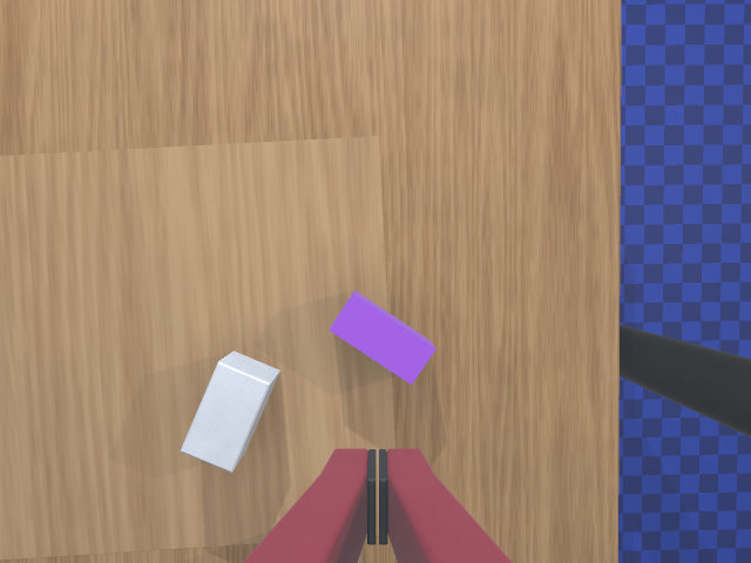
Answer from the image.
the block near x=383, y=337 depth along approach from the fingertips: 18.2 centimetres
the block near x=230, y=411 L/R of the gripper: left
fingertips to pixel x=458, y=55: 29.7 centimetres
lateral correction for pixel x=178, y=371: left
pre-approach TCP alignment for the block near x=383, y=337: right by 0.3 centimetres and up by 1.4 centimetres
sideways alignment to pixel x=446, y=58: right by 4.6 centimetres
